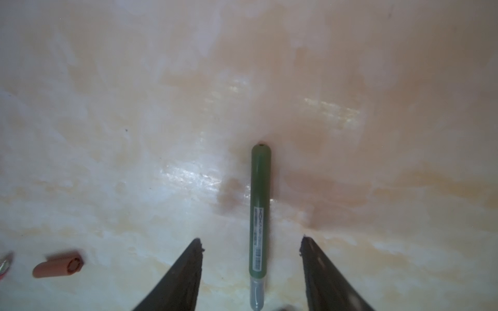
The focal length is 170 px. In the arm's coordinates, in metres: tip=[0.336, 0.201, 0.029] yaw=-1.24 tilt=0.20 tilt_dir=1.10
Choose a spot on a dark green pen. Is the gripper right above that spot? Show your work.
Dark green pen: at (260, 205)
Spot straight below the gripper: (252, 232)
Gap right in the image ≈ 0.004 m
Gap up in the image ≈ 0.019 m
Image right, in the arm's axes = (cos(yaw), sin(yaw)) = (cos(-1.24), sin(-1.24)) = (0.325, -0.946)
Image up, in the arm's axes = (-sin(yaw), cos(yaw)) = (0.946, 0.325)
Move = gap right × image right + gap up × image up = 0.004 × (0.325, -0.946) + 0.019 × (0.946, 0.325) = (0.019, 0.002) m
Goal = tip + move = (0.336, 0.201) + (0.019, 0.002) = (0.355, 0.203) m
Length of the move = √(0.019² + 0.002²) = 0.019 m
Lined up (within 0.02 m)? 0.019 < 0.02, so yes
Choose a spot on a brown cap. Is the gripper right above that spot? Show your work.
Brown cap: at (57, 267)
Spot straight below the gripper: (252, 232)
Gap right in the image ≈ -0.157 m
Gap up in the image ≈ -0.051 m
Image right, in the arm's axes = (cos(yaw), sin(yaw)) = (cos(-1.24), sin(-1.24)) = (0.325, -0.946)
Image up, in the arm's axes = (-sin(yaw), cos(yaw)) = (0.946, 0.325)
Move = gap right × image right + gap up × image up = -0.157 × (0.325, -0.946) + (-0.051) × (0.946, 0.325) = (-0.099, 0.132) m
Goal = tip + move = (0.336, 0.201) + (-0.099, 0.132) = (0.237, 0.333) m
Length of the move = √((-0.099)² + 0.132²) = 0.165 m
Lined up (within 0.02 m)? 0.165 ≥ 0.02, so no
